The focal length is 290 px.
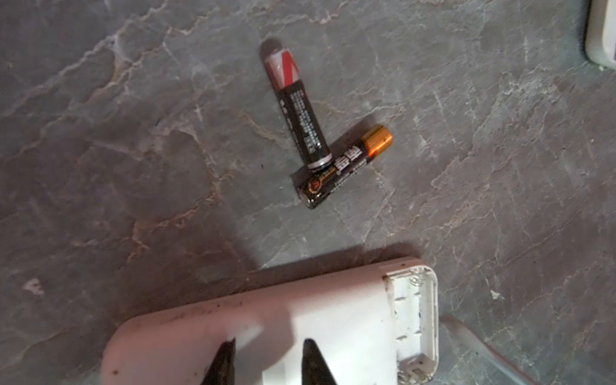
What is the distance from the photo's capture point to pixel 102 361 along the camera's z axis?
0.084 m

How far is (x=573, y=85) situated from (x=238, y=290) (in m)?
0.209

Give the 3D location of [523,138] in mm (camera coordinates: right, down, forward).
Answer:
(112, -27, 172)

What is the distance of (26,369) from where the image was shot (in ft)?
0.271

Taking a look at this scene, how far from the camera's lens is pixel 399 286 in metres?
0.131

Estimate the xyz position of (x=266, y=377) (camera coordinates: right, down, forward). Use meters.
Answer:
(-0.015, 0.060, 0.102)

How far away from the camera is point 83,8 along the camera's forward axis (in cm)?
8.2

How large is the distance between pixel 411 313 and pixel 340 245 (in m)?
0.044

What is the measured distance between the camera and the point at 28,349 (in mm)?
82

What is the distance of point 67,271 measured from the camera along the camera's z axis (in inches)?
3.36

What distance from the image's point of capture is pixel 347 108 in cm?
12.5

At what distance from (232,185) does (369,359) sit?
0.269 feet

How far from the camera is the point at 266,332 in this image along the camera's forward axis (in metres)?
0.100

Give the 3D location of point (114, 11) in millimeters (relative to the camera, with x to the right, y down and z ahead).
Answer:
(-62, -54, 86)

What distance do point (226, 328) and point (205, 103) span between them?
7.3 centimetres

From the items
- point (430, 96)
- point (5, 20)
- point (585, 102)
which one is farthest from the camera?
point (585, 102)

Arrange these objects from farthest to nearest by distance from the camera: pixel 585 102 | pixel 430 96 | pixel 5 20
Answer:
pixel 585 102
pixel 430 96
pixel 5 20

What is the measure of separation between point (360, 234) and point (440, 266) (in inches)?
1.96

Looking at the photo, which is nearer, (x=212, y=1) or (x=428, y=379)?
(x=212, y=1)

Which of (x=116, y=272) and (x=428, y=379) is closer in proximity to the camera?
(x=116, y=272)

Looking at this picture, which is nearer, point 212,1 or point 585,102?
point 212,1

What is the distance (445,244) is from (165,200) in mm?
132

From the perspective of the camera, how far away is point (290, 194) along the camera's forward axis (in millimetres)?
117
